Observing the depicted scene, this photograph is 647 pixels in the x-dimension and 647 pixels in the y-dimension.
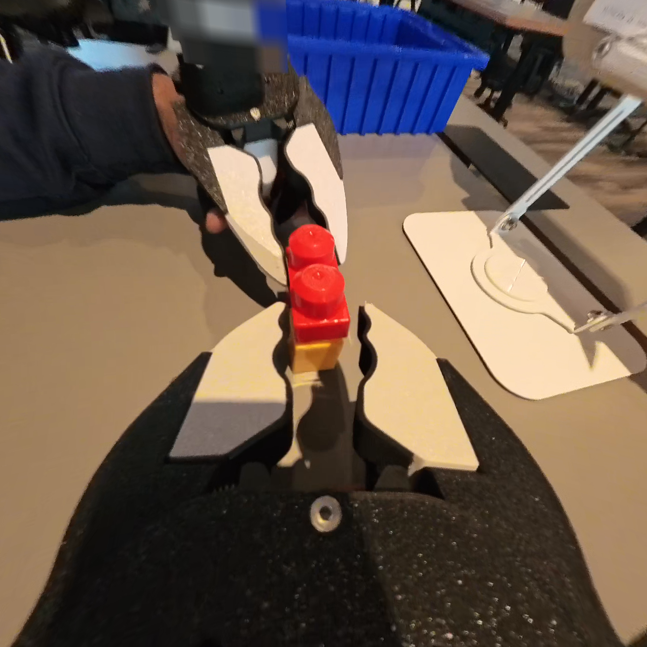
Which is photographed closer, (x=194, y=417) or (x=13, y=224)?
(x=194, y=417)

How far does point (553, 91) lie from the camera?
146.93 inches

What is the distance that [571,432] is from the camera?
201 mm

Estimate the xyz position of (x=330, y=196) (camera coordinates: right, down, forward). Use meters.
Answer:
(0.005, -0.087, 0.185)

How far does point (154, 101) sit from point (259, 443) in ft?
0.906

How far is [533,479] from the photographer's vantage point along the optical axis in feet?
0.199

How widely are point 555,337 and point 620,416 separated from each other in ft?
0.237

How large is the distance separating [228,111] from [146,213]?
156 mm

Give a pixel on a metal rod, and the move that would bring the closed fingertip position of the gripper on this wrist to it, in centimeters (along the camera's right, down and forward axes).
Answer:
[572, 164], offset (24.0, -14.6, 11.8)

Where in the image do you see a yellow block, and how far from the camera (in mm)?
[315,355], 170 mm

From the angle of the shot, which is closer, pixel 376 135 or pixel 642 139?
pixel 376 135

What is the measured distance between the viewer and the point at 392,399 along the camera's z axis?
0.079 meters

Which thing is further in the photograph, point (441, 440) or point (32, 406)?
point (32, 406)

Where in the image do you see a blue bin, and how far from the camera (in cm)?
(378, 80), 37.6 cm

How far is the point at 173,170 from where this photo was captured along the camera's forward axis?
25.9cm

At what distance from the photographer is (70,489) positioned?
0.144 m

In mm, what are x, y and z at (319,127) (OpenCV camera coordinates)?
(-3, -133, 184)

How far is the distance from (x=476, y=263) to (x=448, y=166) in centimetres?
22.1

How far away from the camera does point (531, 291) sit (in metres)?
0.264

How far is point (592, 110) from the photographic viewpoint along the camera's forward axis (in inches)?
128.00
